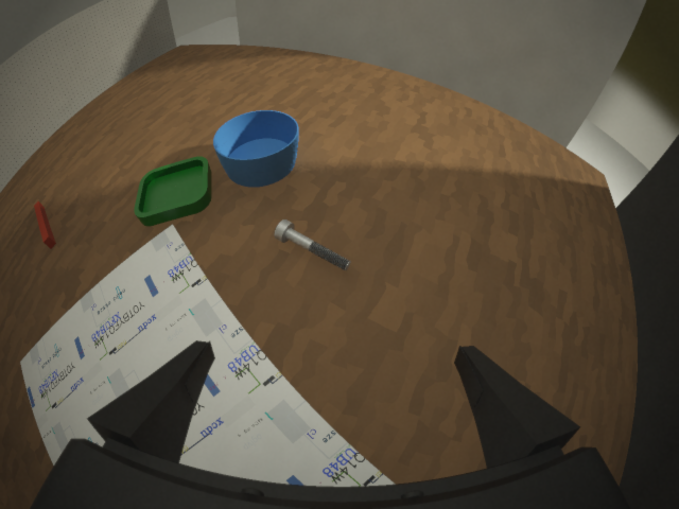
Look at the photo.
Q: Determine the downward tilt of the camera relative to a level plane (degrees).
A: 59
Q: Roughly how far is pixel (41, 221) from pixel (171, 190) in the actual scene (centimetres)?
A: 17.6
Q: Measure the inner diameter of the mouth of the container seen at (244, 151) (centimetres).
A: 7.0
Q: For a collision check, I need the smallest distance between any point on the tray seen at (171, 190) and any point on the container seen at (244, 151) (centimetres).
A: 1.2
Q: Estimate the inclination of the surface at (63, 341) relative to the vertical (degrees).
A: 90
